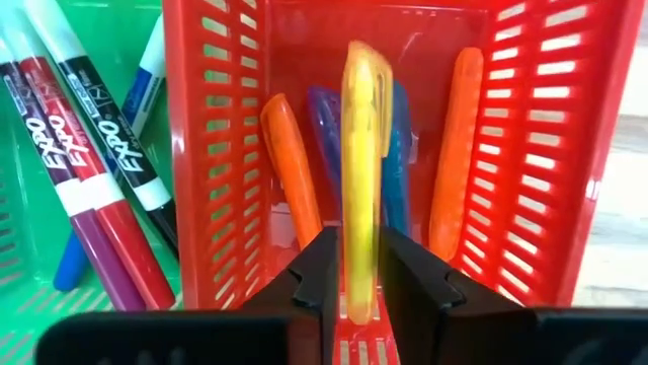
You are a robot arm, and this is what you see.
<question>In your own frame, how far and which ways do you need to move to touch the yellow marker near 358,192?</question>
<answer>left 0.1 in, then up 0.7 in, then back 0.1 in</answer>
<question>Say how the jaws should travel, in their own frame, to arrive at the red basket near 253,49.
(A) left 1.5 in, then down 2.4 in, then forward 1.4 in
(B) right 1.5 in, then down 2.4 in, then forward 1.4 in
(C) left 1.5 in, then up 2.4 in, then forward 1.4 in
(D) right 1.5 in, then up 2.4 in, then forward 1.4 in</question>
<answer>(C)</answer>
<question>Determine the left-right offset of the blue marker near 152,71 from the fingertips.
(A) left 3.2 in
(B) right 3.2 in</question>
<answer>(A)</answer>
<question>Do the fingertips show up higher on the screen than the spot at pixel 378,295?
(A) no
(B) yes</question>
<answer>(B)</answer>
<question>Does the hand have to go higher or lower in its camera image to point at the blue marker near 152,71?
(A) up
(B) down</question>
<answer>(A)</answer>
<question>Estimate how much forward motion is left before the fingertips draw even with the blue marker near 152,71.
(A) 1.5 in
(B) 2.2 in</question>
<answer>(A)</answer>
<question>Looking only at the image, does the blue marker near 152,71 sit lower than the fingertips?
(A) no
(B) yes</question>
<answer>(A)</answer>
